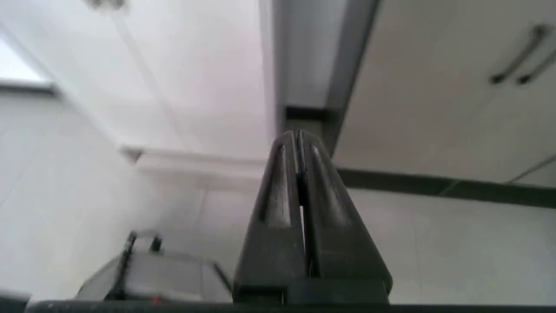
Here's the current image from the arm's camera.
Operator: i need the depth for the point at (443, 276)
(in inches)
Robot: 37.1 inches
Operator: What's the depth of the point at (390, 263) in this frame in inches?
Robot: 37.5 inches
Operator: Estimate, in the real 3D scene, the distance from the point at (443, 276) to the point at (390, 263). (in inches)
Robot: 7.2 inches
